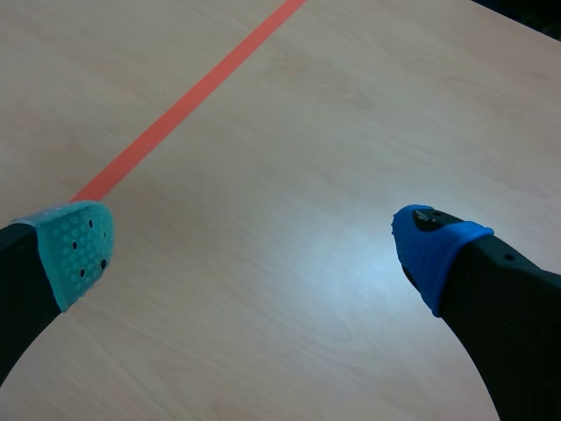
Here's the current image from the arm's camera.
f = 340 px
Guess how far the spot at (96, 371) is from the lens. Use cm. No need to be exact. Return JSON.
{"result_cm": 25}

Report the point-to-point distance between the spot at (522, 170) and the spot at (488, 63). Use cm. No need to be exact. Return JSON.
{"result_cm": 17}

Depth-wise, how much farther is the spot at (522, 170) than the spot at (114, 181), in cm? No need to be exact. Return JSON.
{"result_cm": 7}

